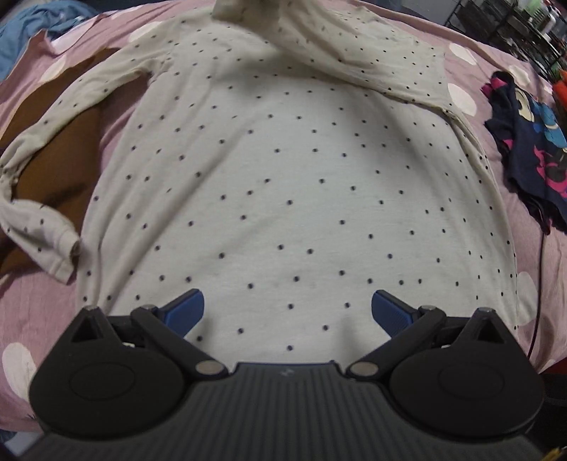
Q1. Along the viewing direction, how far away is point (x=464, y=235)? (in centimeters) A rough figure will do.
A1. Estimated at 24 centimeters.

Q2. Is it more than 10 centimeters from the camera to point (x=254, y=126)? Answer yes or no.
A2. Yes

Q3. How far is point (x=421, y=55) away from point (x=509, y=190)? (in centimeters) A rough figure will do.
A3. approx 26 centimeters

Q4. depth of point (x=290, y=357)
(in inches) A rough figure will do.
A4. I'd estimate 7 inches.

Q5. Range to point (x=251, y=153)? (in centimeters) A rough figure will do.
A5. Maybe 24 centimeters.

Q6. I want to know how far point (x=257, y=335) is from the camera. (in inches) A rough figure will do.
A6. Approximately 7 inches.

